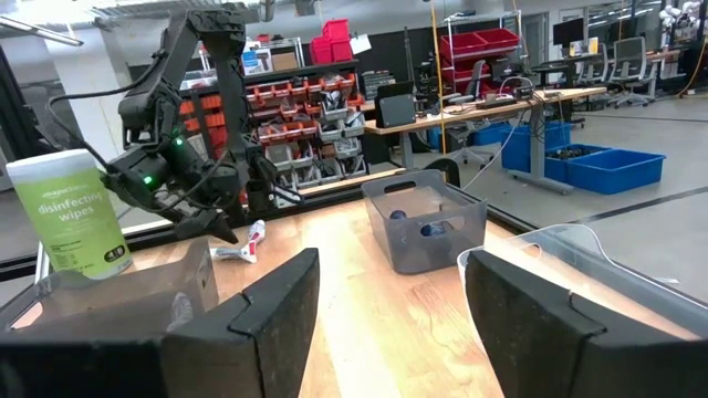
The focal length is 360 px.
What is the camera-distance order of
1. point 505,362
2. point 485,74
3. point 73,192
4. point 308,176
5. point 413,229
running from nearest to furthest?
point 505,362, point 413,229, point 73,192, point 308,176, point 485,74

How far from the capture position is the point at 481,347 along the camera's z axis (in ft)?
1.09

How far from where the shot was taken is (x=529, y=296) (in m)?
0.07

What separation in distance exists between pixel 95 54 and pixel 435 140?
357.8 centimetres

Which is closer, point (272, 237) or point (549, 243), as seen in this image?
point (549, 243)

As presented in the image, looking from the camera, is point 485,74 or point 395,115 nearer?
point 395,115

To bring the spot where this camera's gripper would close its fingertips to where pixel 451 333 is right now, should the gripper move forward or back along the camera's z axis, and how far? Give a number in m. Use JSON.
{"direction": "forward", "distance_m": 0.248}

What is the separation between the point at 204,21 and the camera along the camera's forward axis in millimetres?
616

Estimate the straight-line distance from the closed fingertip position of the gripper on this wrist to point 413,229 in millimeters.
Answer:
342

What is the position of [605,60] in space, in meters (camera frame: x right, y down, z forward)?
(2.998, -1.693, 4.264)

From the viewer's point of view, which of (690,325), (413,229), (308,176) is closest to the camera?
(690,325)

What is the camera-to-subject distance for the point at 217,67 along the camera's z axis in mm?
680

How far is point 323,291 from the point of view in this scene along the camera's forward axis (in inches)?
18.37

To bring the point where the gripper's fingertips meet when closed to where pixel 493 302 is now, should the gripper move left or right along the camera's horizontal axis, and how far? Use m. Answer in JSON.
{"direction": "right", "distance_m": 0.022}

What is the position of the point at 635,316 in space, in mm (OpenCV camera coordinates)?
(263, 109, 334)

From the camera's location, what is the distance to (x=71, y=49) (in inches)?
140.30

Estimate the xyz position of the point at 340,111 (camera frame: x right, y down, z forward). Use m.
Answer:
(-0.099, -0.563, 2.246)

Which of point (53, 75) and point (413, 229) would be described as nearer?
point (413, 229)

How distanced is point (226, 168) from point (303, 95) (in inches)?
67.76

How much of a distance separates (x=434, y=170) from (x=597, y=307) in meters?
0.60

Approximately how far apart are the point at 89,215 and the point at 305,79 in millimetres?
1788

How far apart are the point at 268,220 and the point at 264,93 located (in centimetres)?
158.8

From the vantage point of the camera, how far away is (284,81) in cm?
217.1

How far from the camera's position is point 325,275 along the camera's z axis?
503 mm

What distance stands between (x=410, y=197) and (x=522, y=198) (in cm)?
240.7

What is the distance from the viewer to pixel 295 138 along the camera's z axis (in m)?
2.31

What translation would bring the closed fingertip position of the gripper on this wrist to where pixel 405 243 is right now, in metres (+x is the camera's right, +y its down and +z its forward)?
(0.052, 0.035, 0.344)
